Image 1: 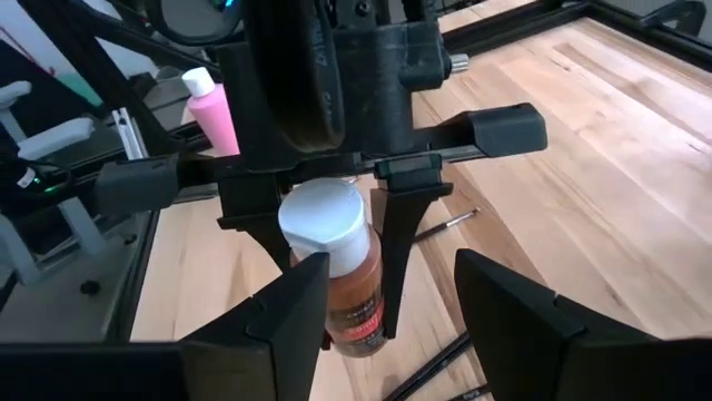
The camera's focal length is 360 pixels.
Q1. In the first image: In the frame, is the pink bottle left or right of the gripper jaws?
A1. left

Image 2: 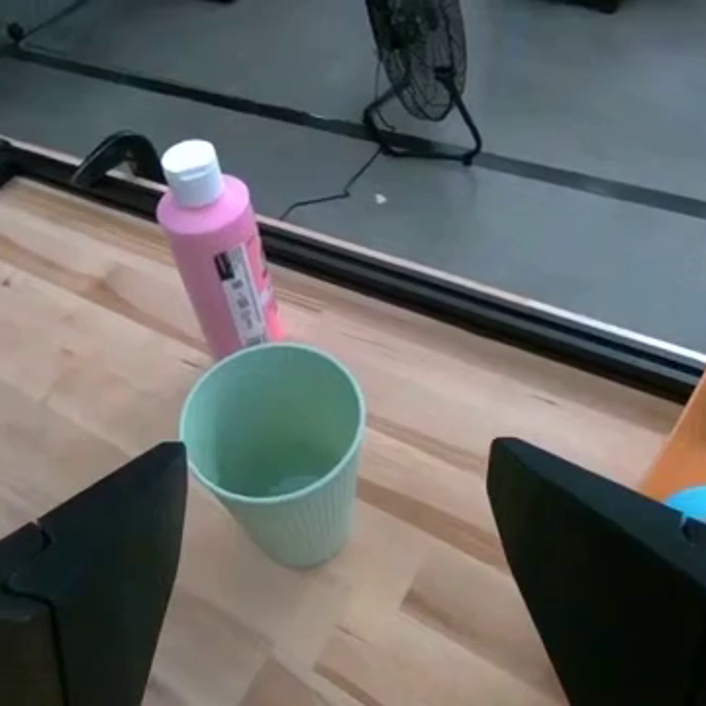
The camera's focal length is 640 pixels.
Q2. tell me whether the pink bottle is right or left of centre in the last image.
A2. left

